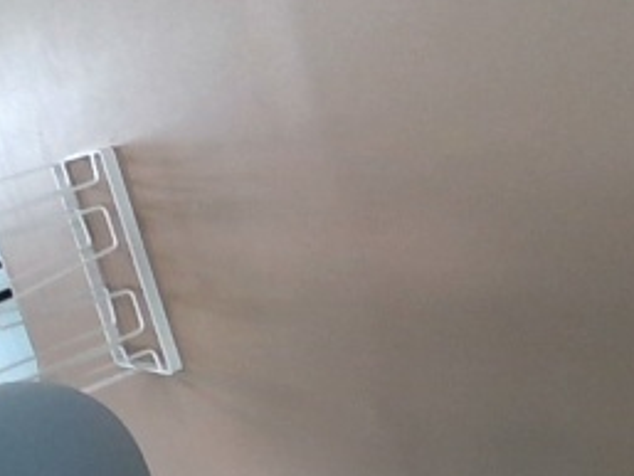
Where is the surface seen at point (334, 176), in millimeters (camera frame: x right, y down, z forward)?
(10, -40, 653)

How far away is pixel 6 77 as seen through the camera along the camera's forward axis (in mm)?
1063

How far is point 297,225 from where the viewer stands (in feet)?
2.32

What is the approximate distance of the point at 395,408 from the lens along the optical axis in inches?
26.82

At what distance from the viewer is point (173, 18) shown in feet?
2.45

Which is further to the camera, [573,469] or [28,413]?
[573,469]

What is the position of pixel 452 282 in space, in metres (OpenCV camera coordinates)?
(0.082, 0.028, 0.595)

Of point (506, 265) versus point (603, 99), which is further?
point (506, 265)

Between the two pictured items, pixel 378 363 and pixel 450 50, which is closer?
pixel 450 50

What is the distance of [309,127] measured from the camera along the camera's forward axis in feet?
2.16

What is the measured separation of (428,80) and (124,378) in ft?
2.08

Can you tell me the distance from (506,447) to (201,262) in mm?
343

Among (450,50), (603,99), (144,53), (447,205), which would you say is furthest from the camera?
(144,53)

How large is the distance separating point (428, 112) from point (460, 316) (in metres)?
0.13

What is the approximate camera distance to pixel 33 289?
1.22 m

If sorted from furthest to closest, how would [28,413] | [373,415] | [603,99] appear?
[373,415]
[603,99]
[28,413]

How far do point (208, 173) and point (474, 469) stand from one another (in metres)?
0.32

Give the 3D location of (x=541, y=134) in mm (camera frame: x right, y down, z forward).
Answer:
(113, -52, 509)

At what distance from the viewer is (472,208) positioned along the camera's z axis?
56.3 centimetres

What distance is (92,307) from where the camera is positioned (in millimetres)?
1075

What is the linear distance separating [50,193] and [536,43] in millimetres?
692

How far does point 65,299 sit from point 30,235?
0.313ft

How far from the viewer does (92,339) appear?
110.7 cm
